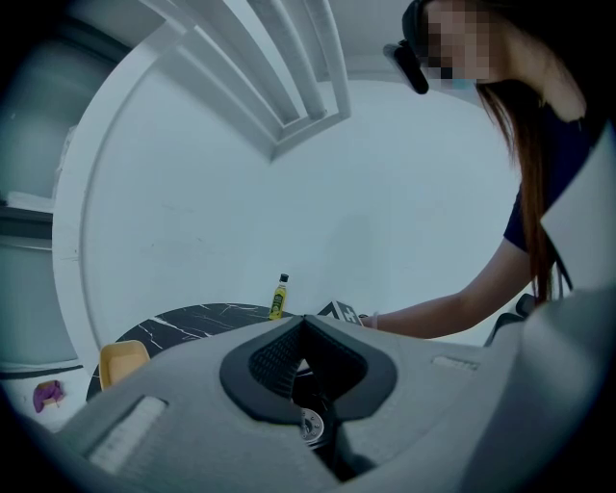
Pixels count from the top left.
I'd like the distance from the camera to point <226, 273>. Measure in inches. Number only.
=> 35.7
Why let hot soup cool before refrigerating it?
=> So it doesn't warm the other food.
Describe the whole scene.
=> A wide fisheye view looks past a grey gripper with dark jaws towards a dark, marble-patterned table against a pale wall. A bottle and a tan tray are on the table. On the right, a person with long hair and a dark top reaches towards a black-and-white box.
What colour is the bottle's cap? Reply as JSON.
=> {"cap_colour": "black"}
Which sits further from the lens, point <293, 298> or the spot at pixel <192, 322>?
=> point <293, 298>
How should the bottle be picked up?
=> Grip its body gently, keeping it upright.
